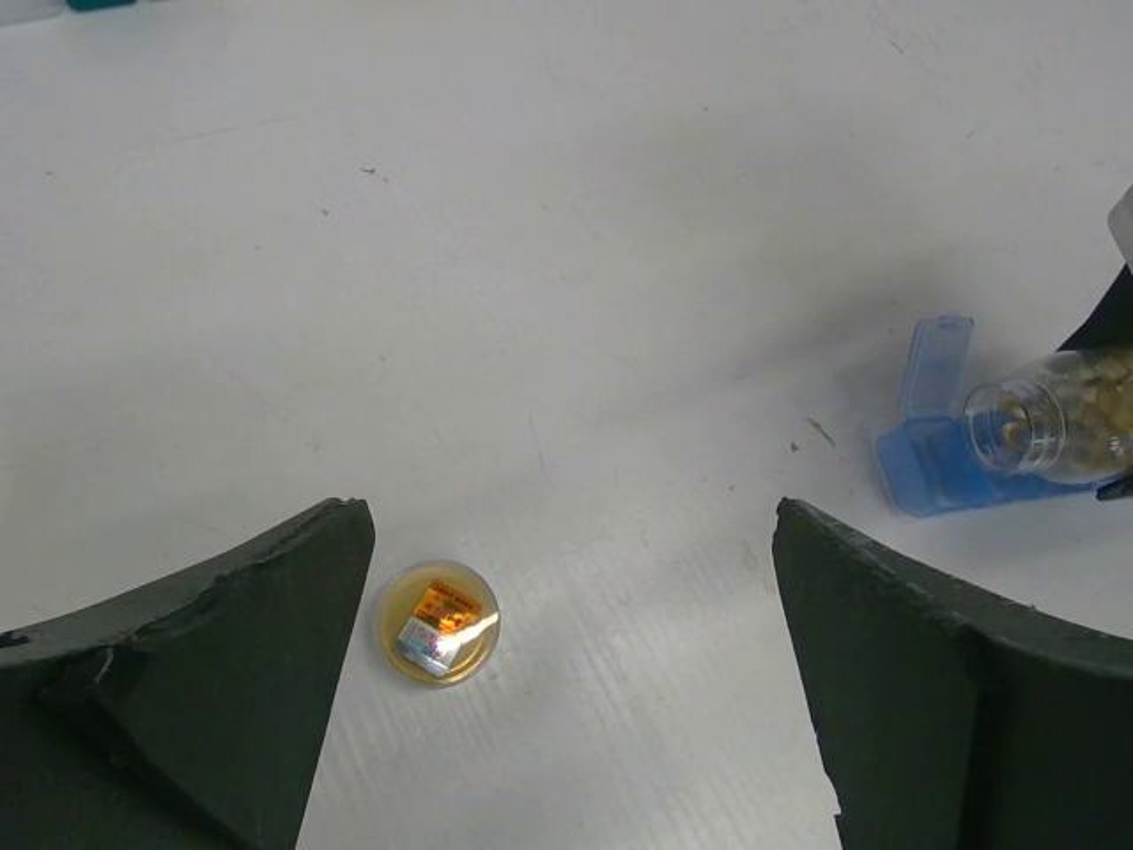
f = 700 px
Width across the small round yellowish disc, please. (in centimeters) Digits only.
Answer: 3.7
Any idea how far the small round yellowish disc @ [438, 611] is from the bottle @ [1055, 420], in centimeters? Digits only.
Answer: 22.8
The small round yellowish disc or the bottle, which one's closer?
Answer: small round yellowish disc
